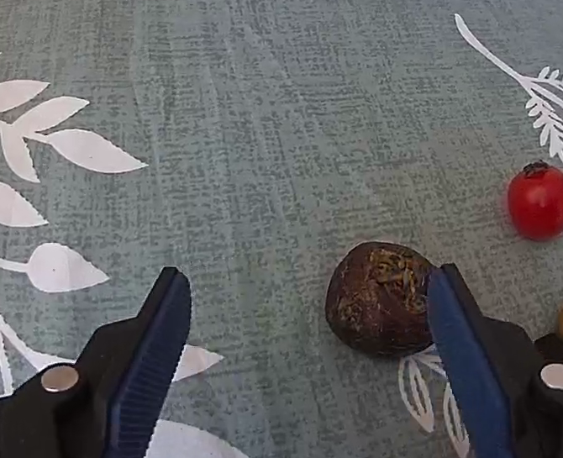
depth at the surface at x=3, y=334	0.15 m.
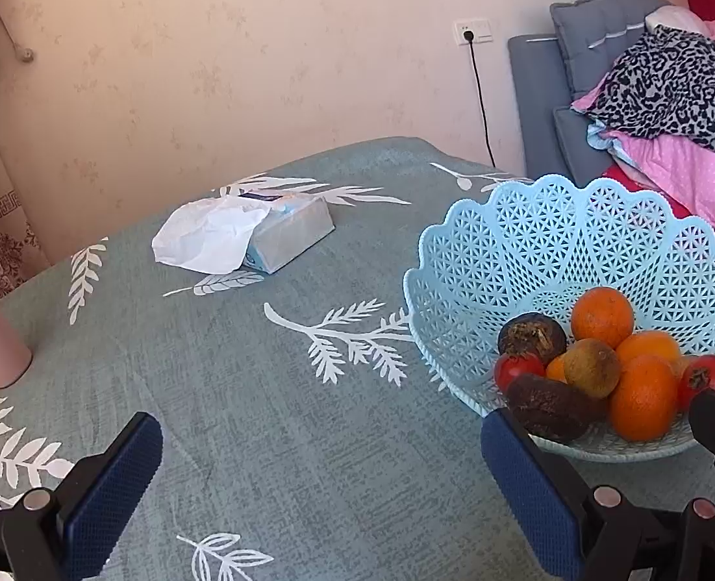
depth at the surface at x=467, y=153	1.37 m.
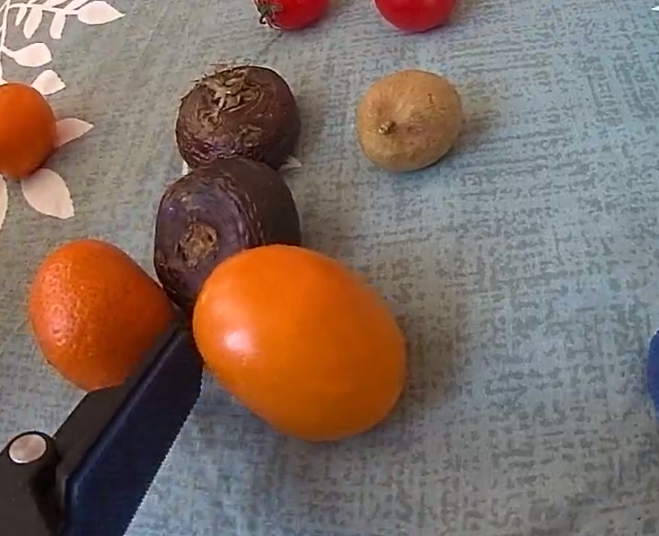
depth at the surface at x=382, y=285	0.14 m.
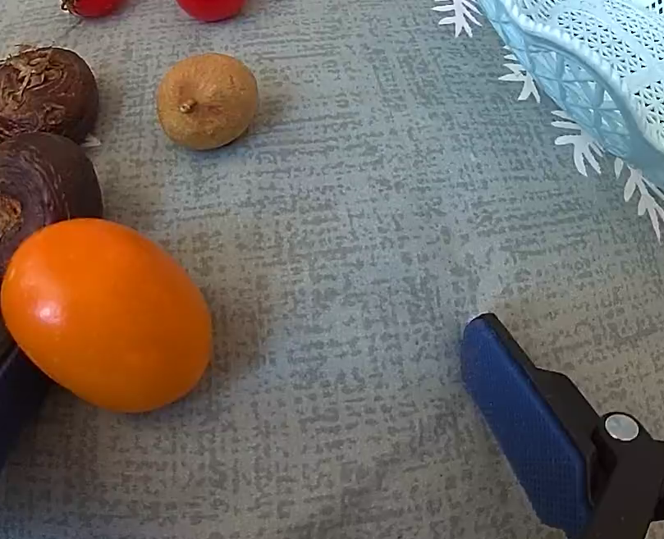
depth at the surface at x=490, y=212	0.13 m.
